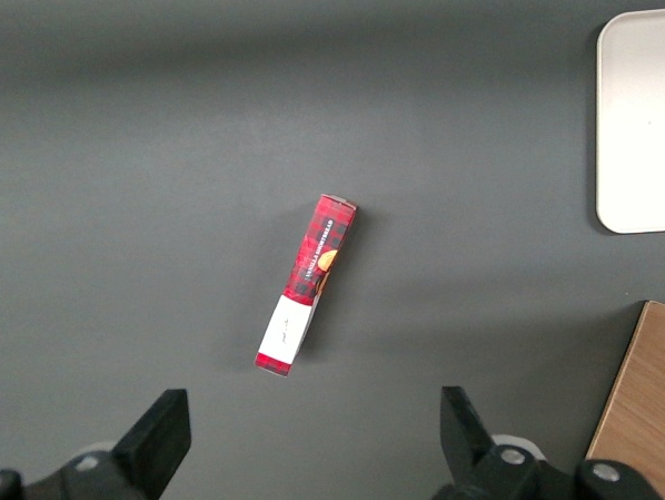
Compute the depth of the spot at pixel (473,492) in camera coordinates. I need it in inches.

around 3.3 inches

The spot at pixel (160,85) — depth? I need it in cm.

around 54.1 centimetres

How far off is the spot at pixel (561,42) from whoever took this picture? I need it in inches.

around 19.9 inches

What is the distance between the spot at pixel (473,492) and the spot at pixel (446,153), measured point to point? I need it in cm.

around 49.1 centimetres

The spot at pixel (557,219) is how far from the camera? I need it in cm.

around 53.3 centimetres

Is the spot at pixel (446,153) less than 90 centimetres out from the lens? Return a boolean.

true

